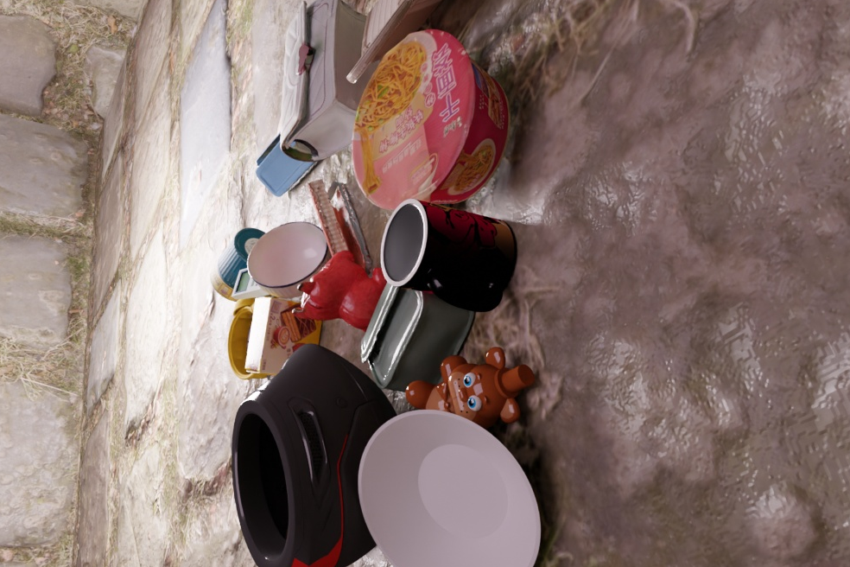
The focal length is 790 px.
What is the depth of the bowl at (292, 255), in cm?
110.3
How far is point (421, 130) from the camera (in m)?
0.761
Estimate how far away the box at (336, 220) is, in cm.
104.7
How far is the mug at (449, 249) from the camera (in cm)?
73.2
